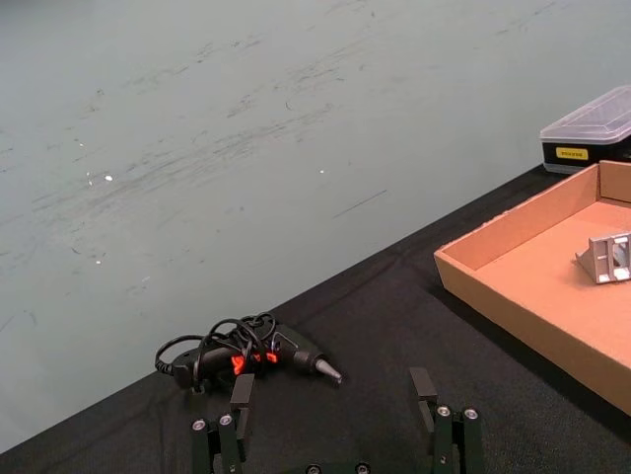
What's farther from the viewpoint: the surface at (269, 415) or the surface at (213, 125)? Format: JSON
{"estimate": "surface at (213, 125)"}

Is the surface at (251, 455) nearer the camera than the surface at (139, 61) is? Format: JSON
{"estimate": true}

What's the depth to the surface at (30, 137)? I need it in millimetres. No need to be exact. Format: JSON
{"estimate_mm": 541}

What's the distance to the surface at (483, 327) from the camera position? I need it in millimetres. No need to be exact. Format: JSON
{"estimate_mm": 298}

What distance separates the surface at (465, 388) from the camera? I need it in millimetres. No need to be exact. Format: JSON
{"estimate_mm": 257}

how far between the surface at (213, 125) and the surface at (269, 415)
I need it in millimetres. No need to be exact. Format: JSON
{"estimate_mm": 456}

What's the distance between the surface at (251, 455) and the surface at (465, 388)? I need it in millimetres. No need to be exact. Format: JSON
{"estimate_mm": 154}

